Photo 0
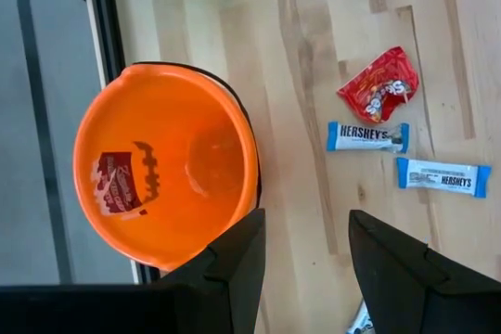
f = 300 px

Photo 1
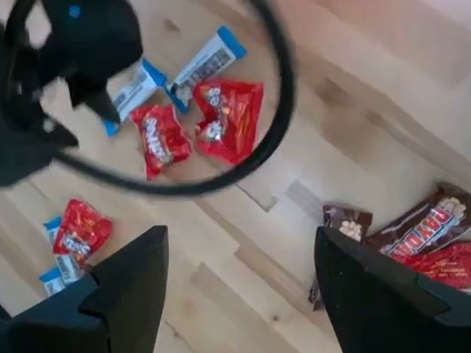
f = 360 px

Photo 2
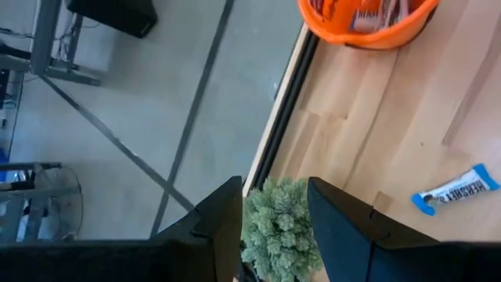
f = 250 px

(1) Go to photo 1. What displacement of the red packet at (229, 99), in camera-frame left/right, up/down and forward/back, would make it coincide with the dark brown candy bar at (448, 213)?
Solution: 6.5 in right; 4.0 in down; 2.4 in back
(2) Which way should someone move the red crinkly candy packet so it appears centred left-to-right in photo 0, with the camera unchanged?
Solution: left
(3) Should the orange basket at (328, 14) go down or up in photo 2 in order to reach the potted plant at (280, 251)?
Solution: down
